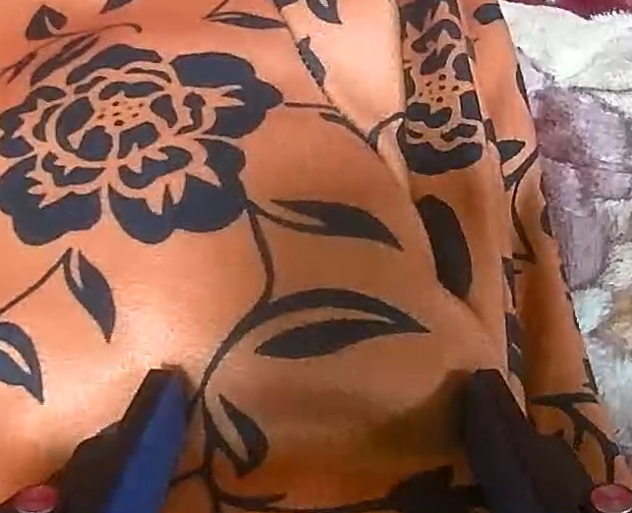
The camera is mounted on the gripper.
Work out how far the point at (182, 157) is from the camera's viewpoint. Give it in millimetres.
128 millimetres
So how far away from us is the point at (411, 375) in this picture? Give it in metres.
0.103 metres
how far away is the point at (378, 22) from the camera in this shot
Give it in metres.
0.150 metres
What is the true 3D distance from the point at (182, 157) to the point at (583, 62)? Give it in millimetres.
144 millimetres
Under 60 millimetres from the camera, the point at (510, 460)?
no
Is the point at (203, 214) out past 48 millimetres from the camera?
yes
